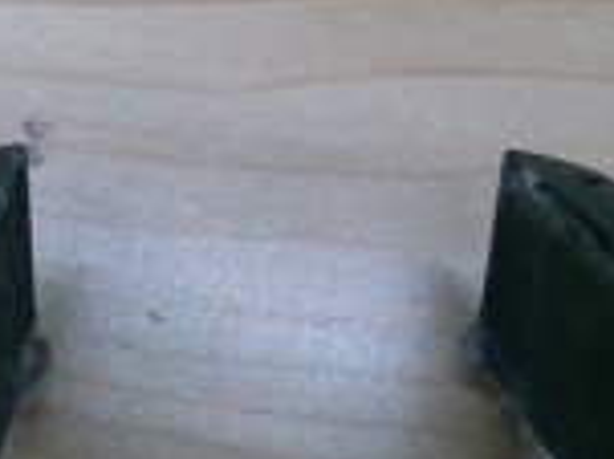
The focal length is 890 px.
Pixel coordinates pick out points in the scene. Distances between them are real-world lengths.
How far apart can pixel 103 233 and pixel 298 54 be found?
0.128ft

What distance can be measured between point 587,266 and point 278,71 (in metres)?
0.058

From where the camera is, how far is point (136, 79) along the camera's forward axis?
0.397ft

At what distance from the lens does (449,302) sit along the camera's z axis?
4.39 inches

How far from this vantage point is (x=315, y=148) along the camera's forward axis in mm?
119

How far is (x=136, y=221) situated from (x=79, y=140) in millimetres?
15

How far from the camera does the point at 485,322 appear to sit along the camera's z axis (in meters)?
0.108

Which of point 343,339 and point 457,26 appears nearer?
point 343,339

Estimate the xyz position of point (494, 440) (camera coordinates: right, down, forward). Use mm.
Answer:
(21, 24, 104)

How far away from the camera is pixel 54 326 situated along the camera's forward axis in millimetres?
103

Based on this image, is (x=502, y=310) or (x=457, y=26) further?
(x=457, y=26)

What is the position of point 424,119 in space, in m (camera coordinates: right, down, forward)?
(0.016, -0.015, 0.123)

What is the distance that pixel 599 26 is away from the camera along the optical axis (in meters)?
0.135

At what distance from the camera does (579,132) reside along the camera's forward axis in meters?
0.126

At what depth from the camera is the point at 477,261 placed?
115 millimetres

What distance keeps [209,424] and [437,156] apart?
4.7 cm

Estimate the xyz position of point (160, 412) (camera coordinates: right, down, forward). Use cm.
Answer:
(-1.7, 2.1, 10.0)

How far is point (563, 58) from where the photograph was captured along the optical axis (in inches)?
5.17
